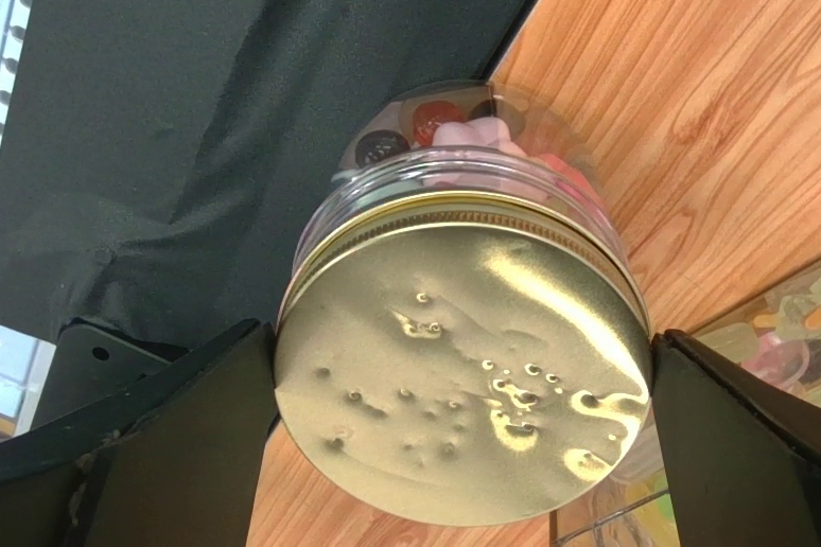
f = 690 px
[request] The gold lid located at column 460, row 377 — how wide is it in reality, in meters? Format: JSON
[reply] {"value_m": 0.077}
[request] what depth is the gold lid located at column 460, row 377 at
Give it in meters. Format: JSON
[reply] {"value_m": 0.143}
